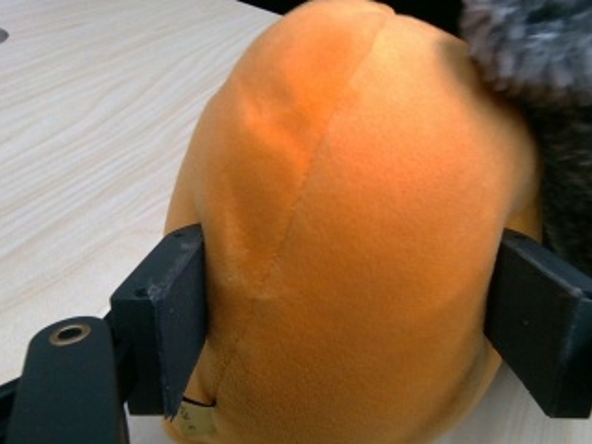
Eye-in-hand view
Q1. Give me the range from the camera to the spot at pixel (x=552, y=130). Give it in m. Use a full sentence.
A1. The range from the camera to the spot at pixel (x=552, y=130) is 0.085 m.

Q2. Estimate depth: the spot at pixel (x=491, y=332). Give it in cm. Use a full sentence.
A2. In camera coordinates, the spot at pixel (x=491, y=332) has a depth of 8.6 cm.

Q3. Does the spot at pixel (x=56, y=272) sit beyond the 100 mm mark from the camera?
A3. yes

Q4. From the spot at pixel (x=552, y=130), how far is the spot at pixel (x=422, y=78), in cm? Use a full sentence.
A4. The 3D distance between the spot at pixel (x=552, y=130) and the spot at pixel (x=422, y=78) comes to 3.3 cm.

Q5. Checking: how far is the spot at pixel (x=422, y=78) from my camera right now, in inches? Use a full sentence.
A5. The distance from the camera to the spot at pixel (x=422, y=78) is 3.0 in.

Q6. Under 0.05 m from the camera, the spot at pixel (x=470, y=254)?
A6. no

